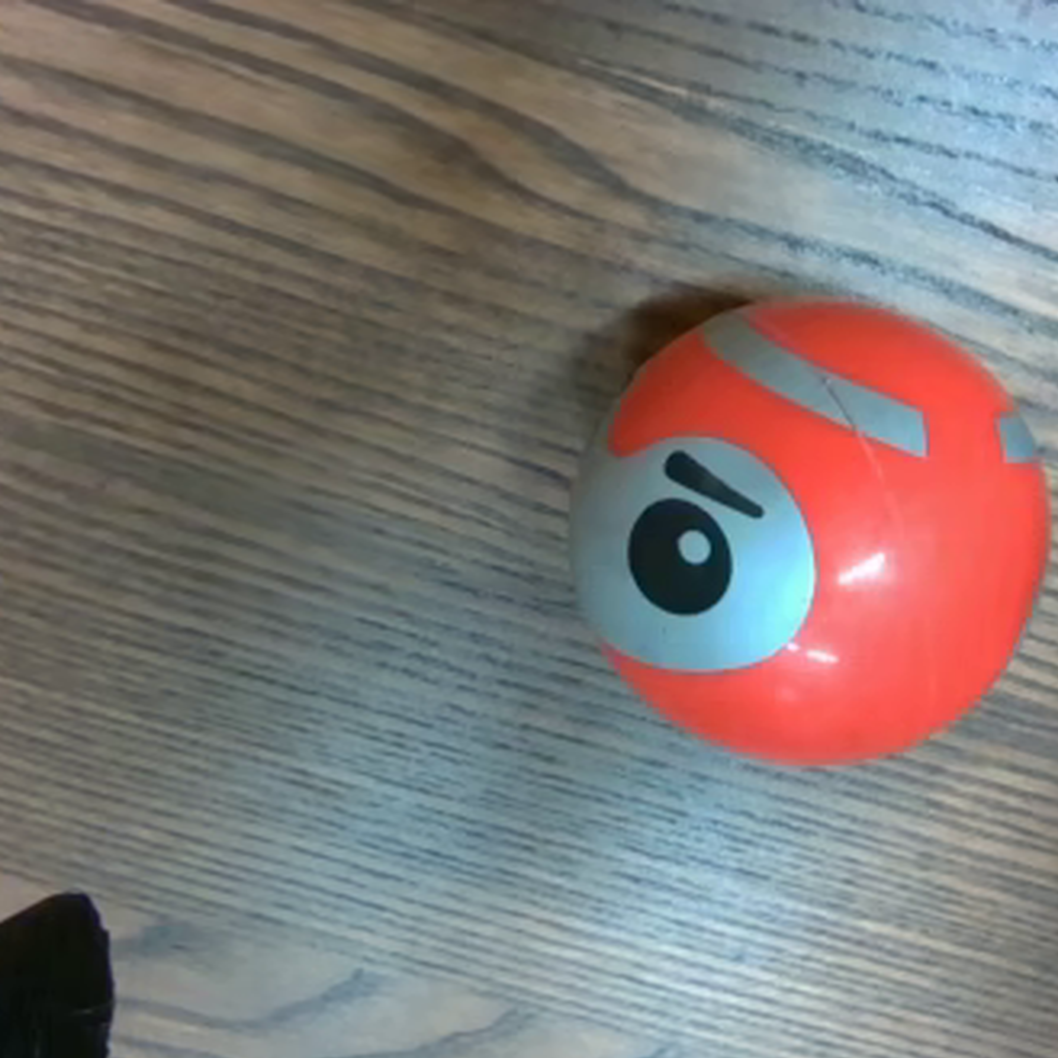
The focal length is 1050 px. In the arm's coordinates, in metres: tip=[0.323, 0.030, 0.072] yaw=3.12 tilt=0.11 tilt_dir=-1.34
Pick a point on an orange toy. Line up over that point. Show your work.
Orange toy: at (808, 503)
Where the gripper would land: (634, 618)
Offset right in the picture ~ 0.019 m
Offset up in the picture ~ 0.035 m
Picture right, in the arm's axes = (cos(yaw), sin(yaw)) = (cos(3.12), sin(3.12)) = (-1.000, 0.022)
Picture up, in the arm's axes = (-sin(yaw), cos(yaw)) = (-0.022, -1.000)
Move = offset right * picture right + offset up * picture up = 0.019 * (-1.000, 0.022) + 0.035 * (-0.022, -1.000) = (-0.020, -0.035) m
Goal = tip + move = (0.323, 0.030) + (-0.020, -0.035) = (0.303, -0.005) m
Length of the move = sqrt((-0.020)**2 + (-0.035)**2) = 0.040 m
Lined up before the move (within 0.02 m)? 0.040 >= 0.02, so no
